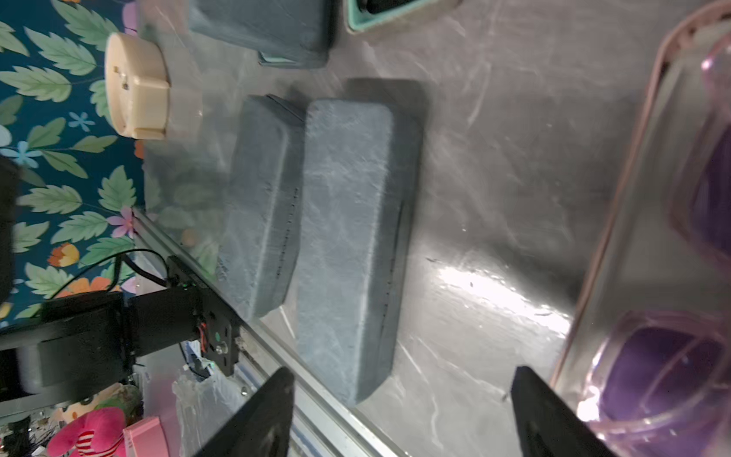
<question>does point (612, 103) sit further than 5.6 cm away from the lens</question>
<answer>yep</answer>
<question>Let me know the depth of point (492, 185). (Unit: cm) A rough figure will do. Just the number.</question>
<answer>14</answer>
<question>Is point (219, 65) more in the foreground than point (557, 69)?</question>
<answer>nope</answer>
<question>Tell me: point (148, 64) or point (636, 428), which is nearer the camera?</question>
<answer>point (636, 428)</answer>
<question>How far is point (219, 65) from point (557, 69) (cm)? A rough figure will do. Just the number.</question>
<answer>31</answer>
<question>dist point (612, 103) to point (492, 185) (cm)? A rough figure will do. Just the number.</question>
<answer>5</answer>
